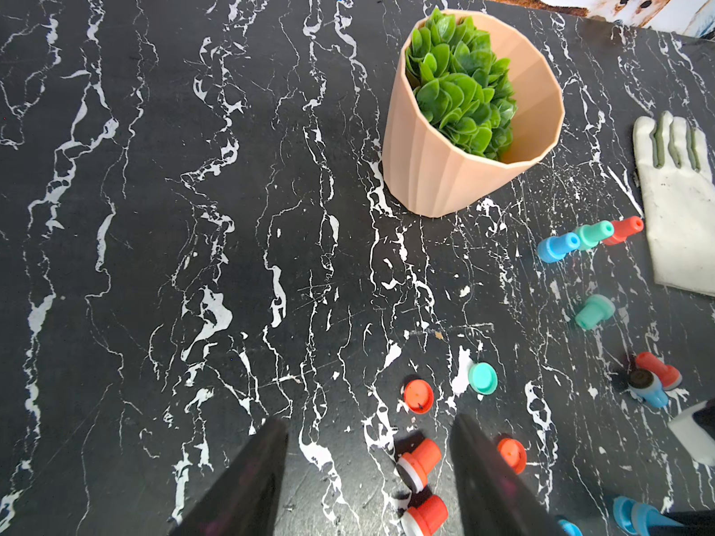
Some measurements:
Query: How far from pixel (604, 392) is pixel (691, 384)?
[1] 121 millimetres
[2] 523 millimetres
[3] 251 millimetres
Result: [1]
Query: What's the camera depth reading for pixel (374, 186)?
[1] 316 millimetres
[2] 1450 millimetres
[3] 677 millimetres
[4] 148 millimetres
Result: [1]
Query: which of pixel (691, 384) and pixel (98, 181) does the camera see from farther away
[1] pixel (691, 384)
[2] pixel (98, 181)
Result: [1]
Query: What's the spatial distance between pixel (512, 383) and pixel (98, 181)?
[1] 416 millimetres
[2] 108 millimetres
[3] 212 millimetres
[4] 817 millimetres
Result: [1]
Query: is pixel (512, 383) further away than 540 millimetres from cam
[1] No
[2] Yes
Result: [1]
